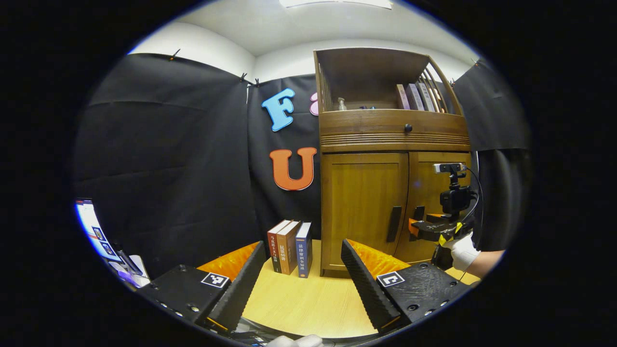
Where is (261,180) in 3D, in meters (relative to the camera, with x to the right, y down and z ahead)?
(-0.306, 0.047, 1.025)

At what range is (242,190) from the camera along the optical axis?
906 millimetres

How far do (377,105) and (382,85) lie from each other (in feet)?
0.556

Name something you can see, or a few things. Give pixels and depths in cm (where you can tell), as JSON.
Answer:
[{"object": "lit screen", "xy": [94, 231]}, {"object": "small knob", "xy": [408, 127], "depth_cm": 37.2}, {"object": "light wooden table", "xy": [308, 303]}, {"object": "wooden shoe cabinet", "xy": [376, 193], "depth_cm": 43.3}, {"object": "dark vertical handle", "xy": [394, 224], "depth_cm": 41.4}]

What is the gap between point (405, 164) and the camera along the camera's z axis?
39.7 cm

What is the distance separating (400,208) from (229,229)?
0.876m

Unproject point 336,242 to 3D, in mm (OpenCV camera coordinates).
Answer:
(108, 275, 492)

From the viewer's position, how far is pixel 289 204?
1.015 metres

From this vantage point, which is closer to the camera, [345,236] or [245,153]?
[345,236]

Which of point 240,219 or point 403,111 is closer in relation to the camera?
point 403,111

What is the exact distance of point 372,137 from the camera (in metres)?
0.420

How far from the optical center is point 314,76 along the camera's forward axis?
2.984ft

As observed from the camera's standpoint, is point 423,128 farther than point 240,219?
No

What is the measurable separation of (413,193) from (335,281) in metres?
0.507

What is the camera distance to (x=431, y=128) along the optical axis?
35.5cm

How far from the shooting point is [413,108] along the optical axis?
0.560m

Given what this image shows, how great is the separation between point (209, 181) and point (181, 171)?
0.172m

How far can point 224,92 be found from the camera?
74.7cm
